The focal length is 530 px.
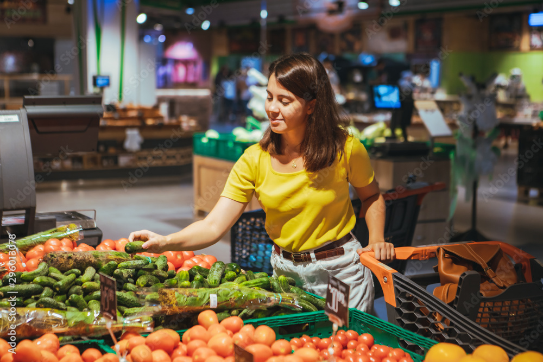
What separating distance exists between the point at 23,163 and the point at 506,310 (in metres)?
2.15

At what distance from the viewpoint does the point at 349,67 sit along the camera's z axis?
15602 mm

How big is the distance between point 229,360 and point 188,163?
8.07 metres

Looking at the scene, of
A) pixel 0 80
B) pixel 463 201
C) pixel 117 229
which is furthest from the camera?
pixel 0 80

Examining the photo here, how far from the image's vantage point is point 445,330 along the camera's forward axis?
1479 mm

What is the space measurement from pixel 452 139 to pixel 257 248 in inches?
275

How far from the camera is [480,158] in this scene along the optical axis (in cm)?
466

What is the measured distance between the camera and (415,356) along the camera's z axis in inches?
58.4

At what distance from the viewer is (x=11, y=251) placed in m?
2.06

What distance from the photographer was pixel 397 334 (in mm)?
1535

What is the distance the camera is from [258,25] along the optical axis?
59.7 feet

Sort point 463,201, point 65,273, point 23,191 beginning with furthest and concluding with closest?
point 463,201 > point 23,191 > point 65,273

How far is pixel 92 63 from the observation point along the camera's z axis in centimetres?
926

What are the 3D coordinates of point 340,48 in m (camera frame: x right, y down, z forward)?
(2.13, -4.08, 16.39)

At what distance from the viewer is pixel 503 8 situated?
12.7 metres

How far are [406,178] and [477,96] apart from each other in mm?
946

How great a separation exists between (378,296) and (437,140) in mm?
6669

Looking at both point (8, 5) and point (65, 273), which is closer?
point (65, 273)

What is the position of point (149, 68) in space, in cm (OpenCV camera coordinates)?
(-299, -275, 1303)

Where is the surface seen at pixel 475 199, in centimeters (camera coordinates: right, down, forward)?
(190, 18, 497)

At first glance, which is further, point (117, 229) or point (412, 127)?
point (412, 127)

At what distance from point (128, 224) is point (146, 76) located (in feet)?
24.7
